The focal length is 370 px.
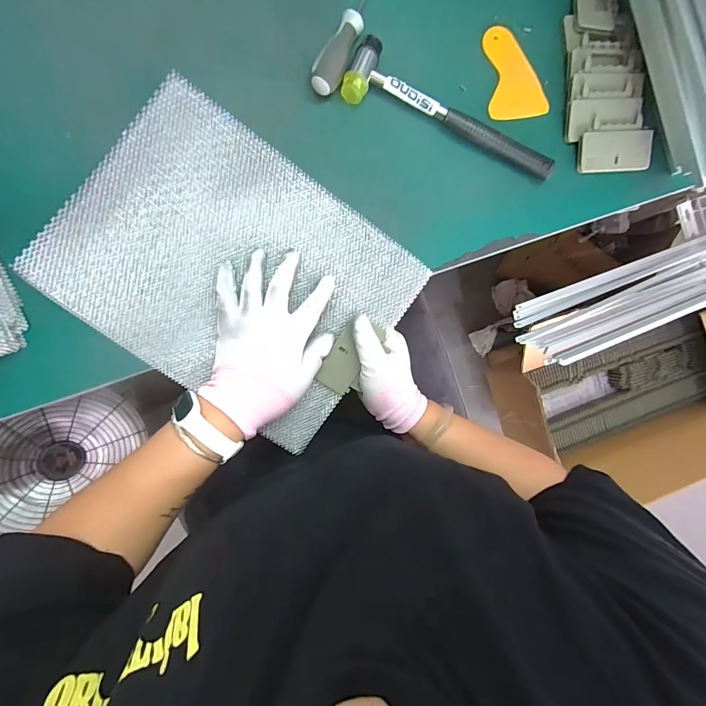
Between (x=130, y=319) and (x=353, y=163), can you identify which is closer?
(x=130, y=319)

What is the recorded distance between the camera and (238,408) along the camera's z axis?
328mm

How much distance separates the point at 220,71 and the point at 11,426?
76.6 centimetres

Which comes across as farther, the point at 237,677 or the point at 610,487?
the point at 610,487

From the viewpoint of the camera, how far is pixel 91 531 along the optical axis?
29.5cm

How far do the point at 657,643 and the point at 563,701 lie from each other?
0.05 m

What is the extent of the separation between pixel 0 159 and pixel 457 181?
0.46 meters

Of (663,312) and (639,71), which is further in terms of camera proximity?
(663,312)

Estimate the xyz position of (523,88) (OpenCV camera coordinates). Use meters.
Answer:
(0.190, -0.294, 0.407)

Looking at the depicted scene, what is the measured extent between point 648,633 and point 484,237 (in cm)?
35.7

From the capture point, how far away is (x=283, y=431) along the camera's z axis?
1.304ft

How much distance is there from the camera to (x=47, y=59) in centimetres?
36.7

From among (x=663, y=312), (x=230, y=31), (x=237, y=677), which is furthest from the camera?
(x=663, y=312)

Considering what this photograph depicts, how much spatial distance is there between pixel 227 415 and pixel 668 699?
31.3 centimetres

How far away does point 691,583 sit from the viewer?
207 mm

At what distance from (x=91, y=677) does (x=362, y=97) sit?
51.2 cm

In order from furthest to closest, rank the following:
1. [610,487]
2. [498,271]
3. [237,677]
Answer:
[498,271]
[610,487]
[237,677]

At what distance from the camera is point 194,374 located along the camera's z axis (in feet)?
1.24

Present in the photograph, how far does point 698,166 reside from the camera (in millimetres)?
365

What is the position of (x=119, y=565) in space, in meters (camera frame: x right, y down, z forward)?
(-0.186, 0.170, 0.292)

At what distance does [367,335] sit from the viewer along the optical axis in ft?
1.24

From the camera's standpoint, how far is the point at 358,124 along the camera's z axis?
1.309 feet

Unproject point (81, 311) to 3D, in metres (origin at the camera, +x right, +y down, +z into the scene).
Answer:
(-0.262, -0.040, 0.353)
